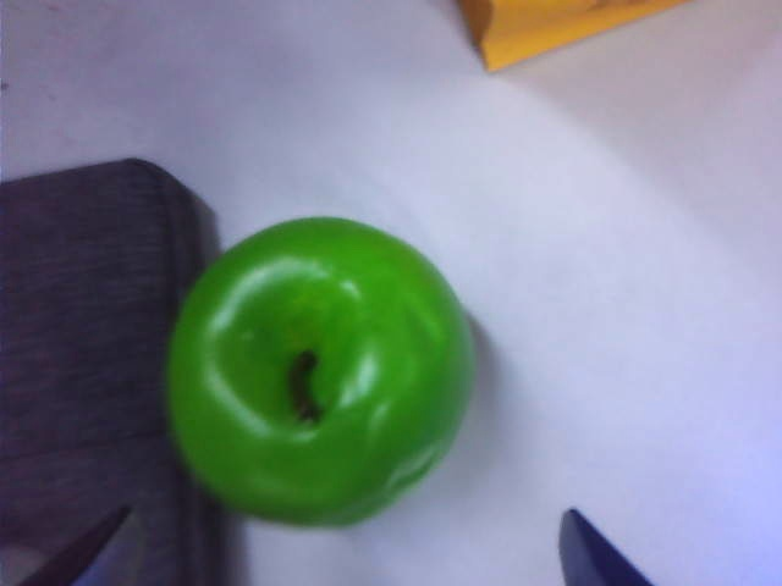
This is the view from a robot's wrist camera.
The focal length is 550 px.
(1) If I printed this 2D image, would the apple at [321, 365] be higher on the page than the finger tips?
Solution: Yes.
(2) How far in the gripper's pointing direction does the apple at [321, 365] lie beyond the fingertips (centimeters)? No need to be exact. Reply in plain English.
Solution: In the gripper's forward direction, the gap from the tips to the apple at [321, 365] measures 4 cm.
